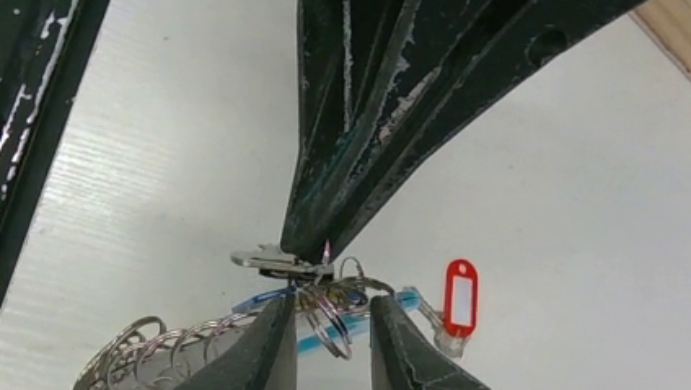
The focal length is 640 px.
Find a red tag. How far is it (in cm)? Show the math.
Location: (463, 281)
Edges: (460, 260), (460, 336)
Span in the image = 336 - 260 = 76 px
Real span ~ 4.7 cm
Distance = focal length * real span / span in the image = 640 * 4.7 / 76 = 39.6 cm
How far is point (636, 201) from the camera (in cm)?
47.1
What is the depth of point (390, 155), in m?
0.153
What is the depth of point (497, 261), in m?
0.408
